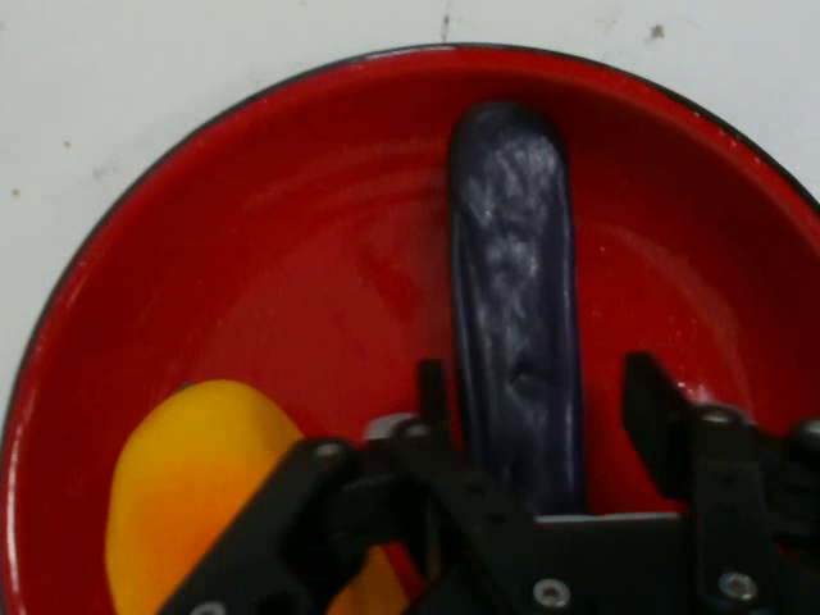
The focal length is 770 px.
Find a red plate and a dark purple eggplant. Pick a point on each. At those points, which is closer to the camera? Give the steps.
Red plate: pixel (272, 259), depth ≈ 24.0 cm
Dark purple eggplant: pixel (510, 208), depth ≈ 19.7 cm
Compare the depths: 19.7 < 24.0
Closer to the camera: dark purple eggplant
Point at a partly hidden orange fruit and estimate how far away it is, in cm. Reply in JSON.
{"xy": [203, 451], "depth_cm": 19.7}
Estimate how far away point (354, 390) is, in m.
0.23
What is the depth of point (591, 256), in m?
0.23
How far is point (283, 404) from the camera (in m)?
0.23
